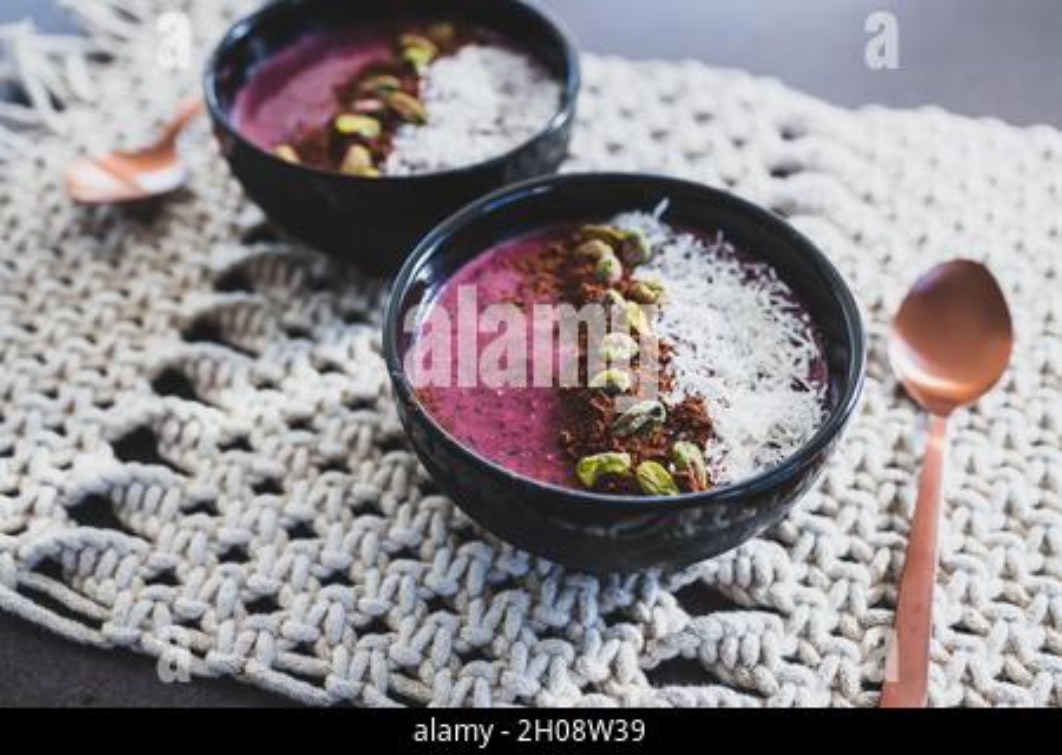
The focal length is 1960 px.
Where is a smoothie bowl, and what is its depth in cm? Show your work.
Location: (621, 369)
Opposite edges: (385, 345), (857, 388)
Span in the image = √((857 − 385)² + (388 − 345)²) = 474 px
Actual span ≈ 13.9 cm
Distance = focal length × actual span / span in the image = 1960 × 13.9 / 474 = 57.5 cm
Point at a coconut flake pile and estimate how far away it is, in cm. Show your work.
Location: (732, 348)
Opposite edges: (664, 206), (784, 456)
Span in the image = √((784 − 664)² + (456 − 206)²) = 277 px
Actual span ≈ 8.2 cm
Distance = focal length × actual span / span in the image = 1960 × 8.2 / 277 = 58.0 cm
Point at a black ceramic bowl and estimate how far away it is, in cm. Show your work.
Location: (621, 515)
Opposite edges: (390, 364), (857, 397)
Span in the image = √((857 − 390)² + (397 − 364)²) = 468 px
Actual span ≈ 12.9 cm
Distance = focal length × actual span / span in the image = 1960 × 12.9 / 468 = 54.0 cm
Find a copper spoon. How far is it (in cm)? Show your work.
Location: (942, 383)
Opposite edges: (900, 704), (961, 260)
Span in the image = √((961 − 900)² + (704 − 260)²) = 448 px
Actual span ≈ 14.1 cm
Distance = focal length × actual span / span in the image = 1960 × 14.1 / 448 = 61.7 cm
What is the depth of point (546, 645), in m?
0.550
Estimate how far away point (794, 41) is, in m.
0.763
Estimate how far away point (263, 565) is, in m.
0.569
